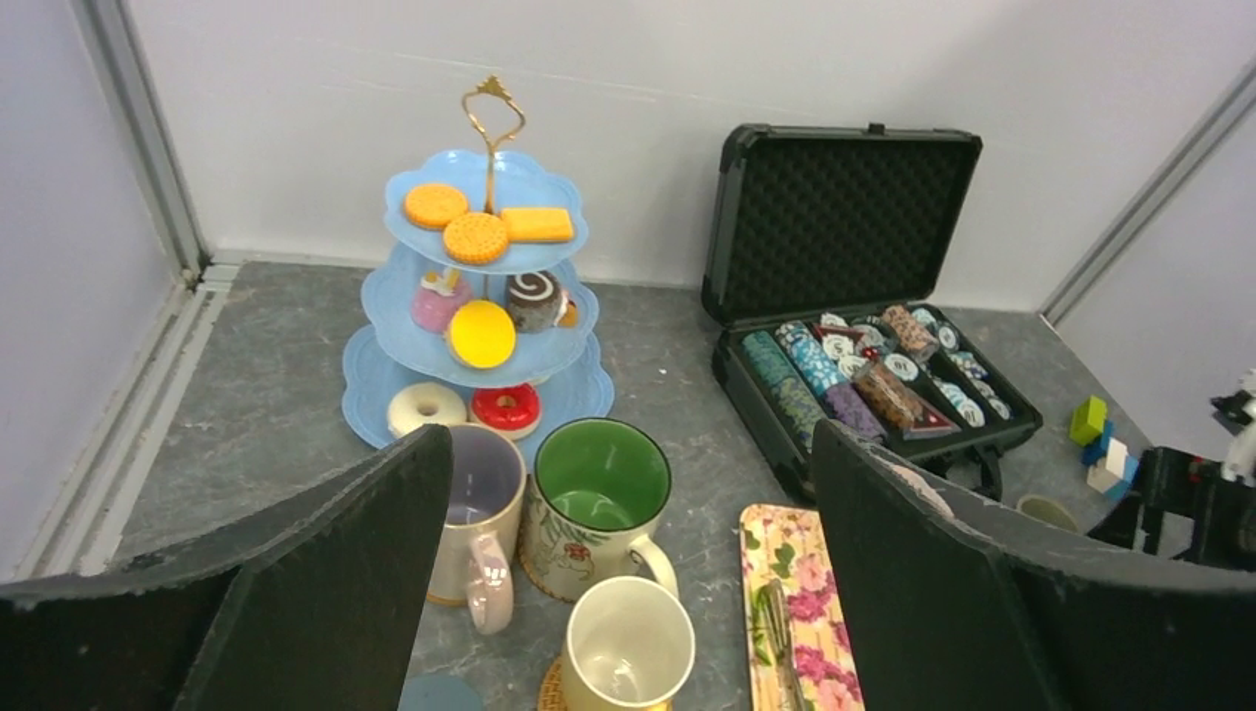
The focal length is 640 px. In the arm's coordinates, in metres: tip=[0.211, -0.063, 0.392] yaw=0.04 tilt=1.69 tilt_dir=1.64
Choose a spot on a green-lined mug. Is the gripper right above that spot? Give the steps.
Green-lined mug: at (599, 482)
Going straight down, the gripper lands: below the picture
Offset right in the picture ~ 0.040 m
Offset up in the picture ~ 0.229 m
Picture right, in the arm's axes = (cos(yaw), sin(yaw)) = (cos(0.04), sin(0.04)) = (0.999, 0.040)
Picture up, in the arm's axes = (-sin(yaw), cos(yaw)) = (-0.040, 0.999)
Move = offset right * picture right + offset up * picture up = 0.040 * (0.999, 0.040) + 0.229 * (-0.040, 0.999) = (0.031, 0.230) m
Goal = tip + move = (0.211, -0.063) + (0.031, 0.230) = (0.242, 0.167) m
Length of the move = sqrt(0.031**2 + 0.230**2) = 0.232 m
Lined up (within 0.02 m)? 0.232 >= 0.02, so no
